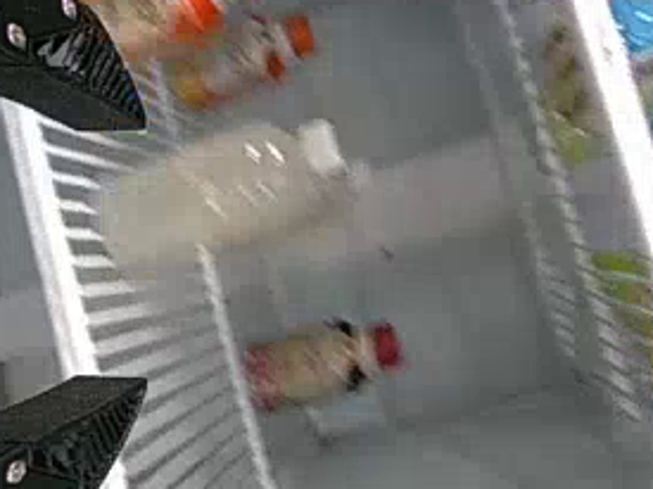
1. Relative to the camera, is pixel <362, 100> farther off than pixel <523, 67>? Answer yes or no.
yes
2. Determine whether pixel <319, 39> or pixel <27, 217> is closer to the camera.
pixel <319, 39>
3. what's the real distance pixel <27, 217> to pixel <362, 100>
490 mm
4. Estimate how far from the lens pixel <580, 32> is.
213 mm
